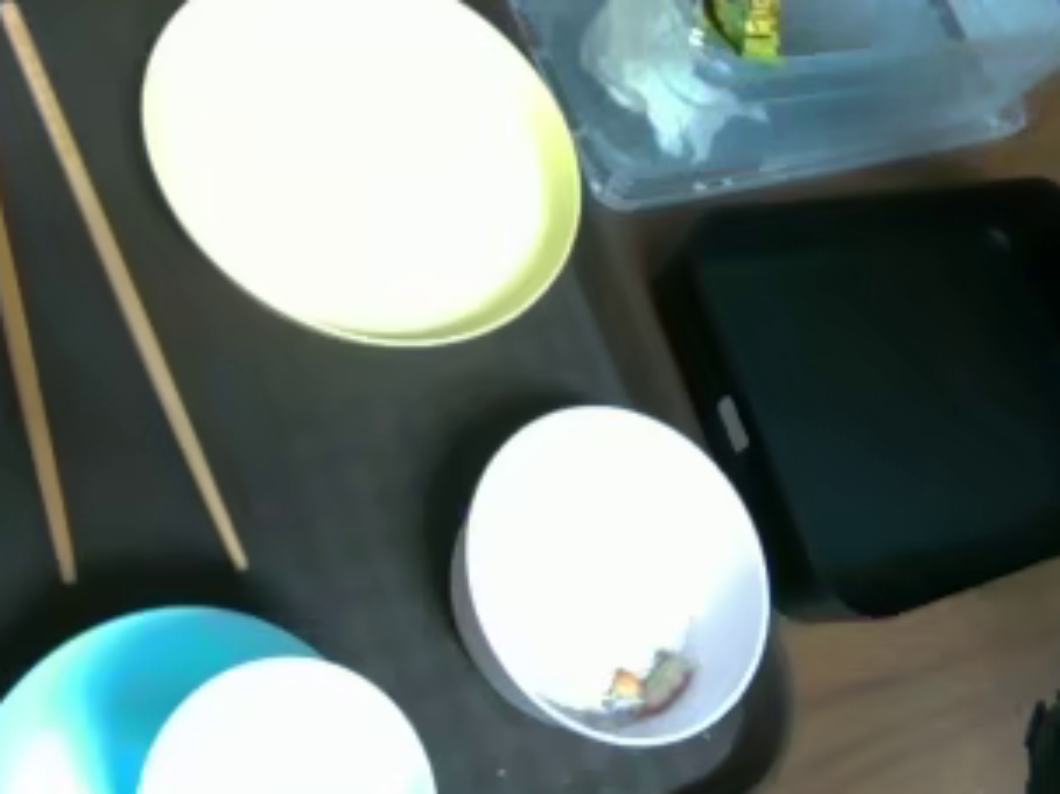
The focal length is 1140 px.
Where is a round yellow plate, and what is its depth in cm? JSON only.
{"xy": [358, 141], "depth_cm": 47.9}
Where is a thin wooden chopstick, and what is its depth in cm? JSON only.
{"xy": [8, 12], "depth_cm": 43.9}
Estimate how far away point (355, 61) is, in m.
0.494
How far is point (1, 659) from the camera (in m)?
0.350
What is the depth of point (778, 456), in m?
0.504
